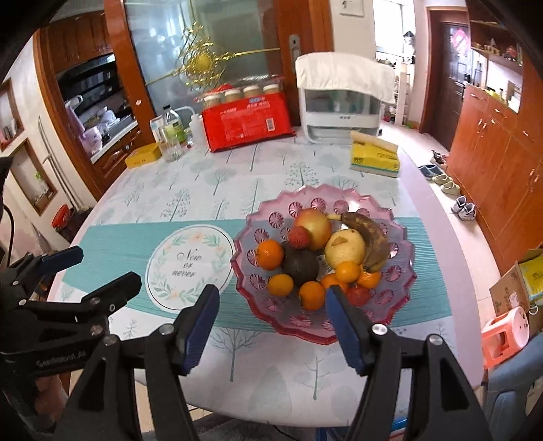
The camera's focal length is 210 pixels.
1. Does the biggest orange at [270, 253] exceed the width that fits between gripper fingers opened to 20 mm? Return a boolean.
True
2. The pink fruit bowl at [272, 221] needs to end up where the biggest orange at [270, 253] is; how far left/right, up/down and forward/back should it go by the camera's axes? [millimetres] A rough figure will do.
Left by 2 mm, down by 49 mm, back by 70 mm.
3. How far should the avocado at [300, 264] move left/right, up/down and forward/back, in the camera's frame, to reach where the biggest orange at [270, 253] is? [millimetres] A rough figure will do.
Left by 43 mm, up by 15 mm, back by 2 mm.
